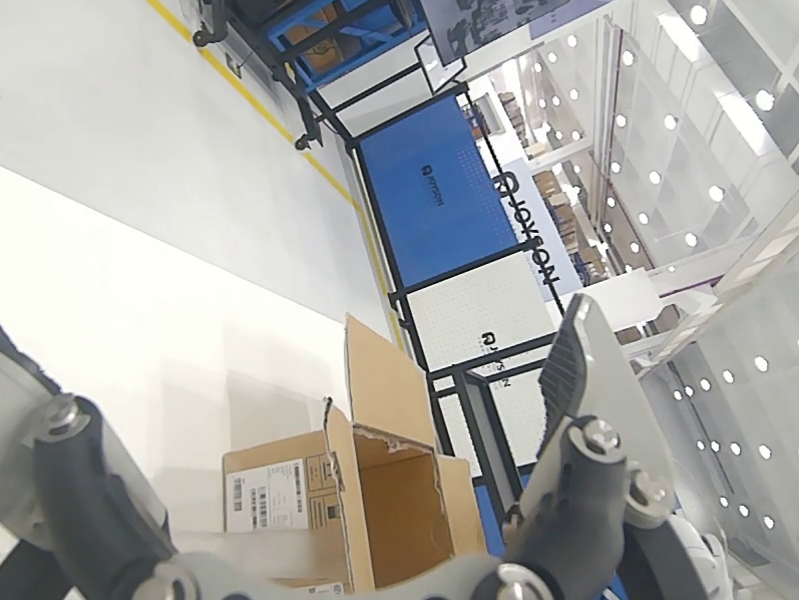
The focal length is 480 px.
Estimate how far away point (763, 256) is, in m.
4.657
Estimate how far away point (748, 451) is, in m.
5.948
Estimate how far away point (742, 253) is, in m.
4.941
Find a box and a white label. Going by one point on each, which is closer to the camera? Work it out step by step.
Box: pixel (382, 509), depth ≈ 71.4 cm
White label: pixel (267, 498), depth ≈ 47.4 cm
Comparison: 47.4 < 71.4
Closer to the camera: white label
